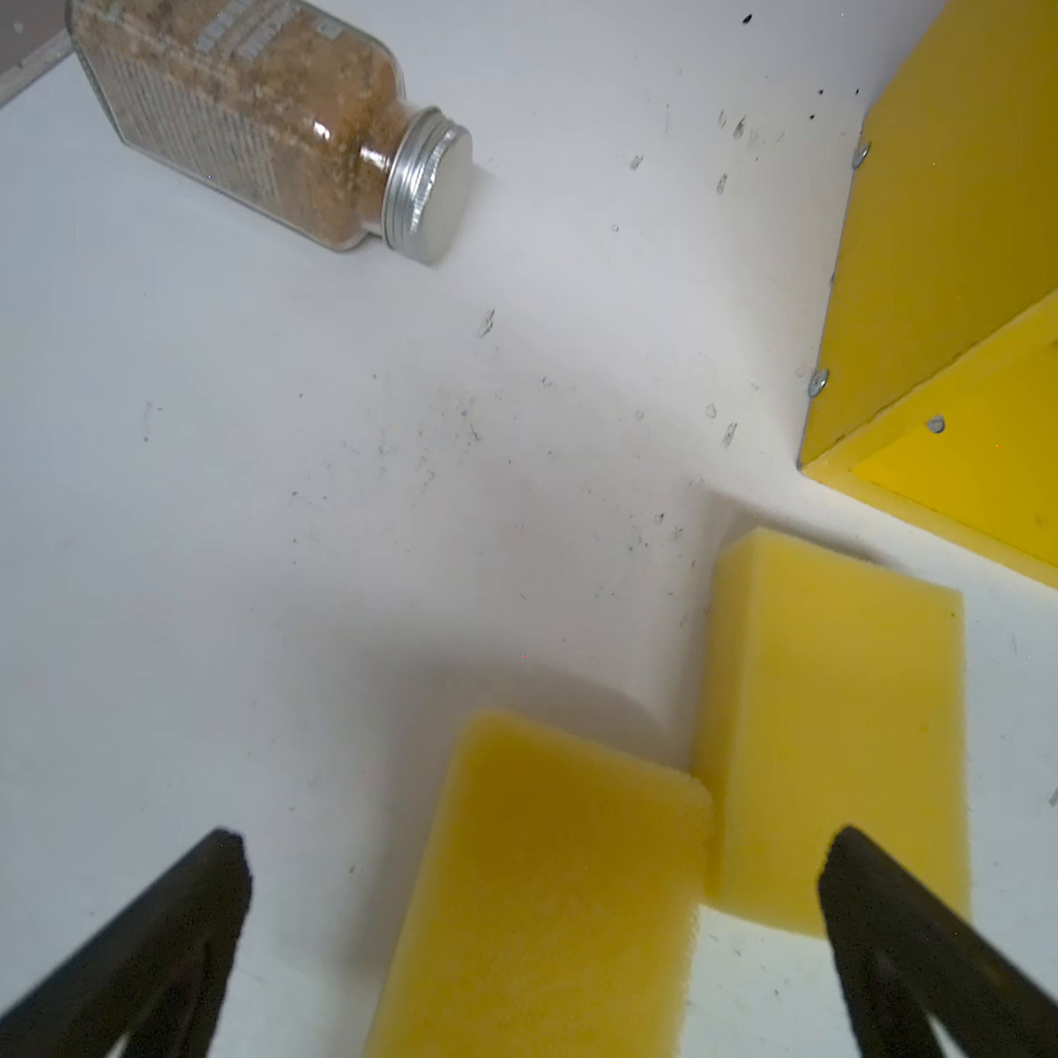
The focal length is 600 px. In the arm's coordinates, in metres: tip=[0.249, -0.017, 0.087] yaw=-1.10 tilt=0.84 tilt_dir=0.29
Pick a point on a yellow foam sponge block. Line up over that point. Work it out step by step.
Yellow foam sponge block: at (542, 960)
Spot straight below the gripper: (480, 823)
Gap right in the image ≈ 0.016 m
Gap up in the image ≈ -0.028 m
Image right, in the arm's axes = (cos(yaw), sin(yaw)) = (cos(-1.10), sin(-1.10)) = (0.454, -0.891)
Image up, in the arm's axes = (-sin(yaw), cos(yaw)) = (0.891, 0.454)
Move = gap right × image right + gap up × image up = 0.016 × (0.454, -0.891) + (-0.028) × (0.891, 0.454) = (-0.018, -0.027) m
Goal = tip + move = (0.249, -0.017) + (-0.018, -0.027) = (0.231, -0.044) m
Length of the move = √((-0.018)² + (-0.027)²) = 0.032 m
Lined up before moving (within 0.02 m)? 0.032 ≥ 0.02, so no
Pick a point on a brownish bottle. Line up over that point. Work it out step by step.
Brownish bottle: at (254, 93)
Spot straight below the gripper: (480, 823)
Gap right in the image ≈ -0.073 m
Gap up in the image ≈ 0.184 m
Image right, in the arm's axes = (cos(yaw), sin(yaw)) = (cos(-1.10), sin(-1.10)) = (0.454, -0.891)
Image up, in the arm's axes = (-sin(yaw), cos(yaw)) = (0.891, 0.454)
Move = gap right × image right + gap up × image up = -0.073 × (0.454, -0.891) + 0.184 × (0.891, 0.454) = (0.131, 0.149) m
Goal = tip + move = (0.249, -0.017) + (0.131, 0.149) = (0.380, 0.132) m
Length of the move = √(0.131² + 0.149²) = 0.198 m
Lined up before moving (within 0.02 m)? 0.198 ≥ 0.02, so no
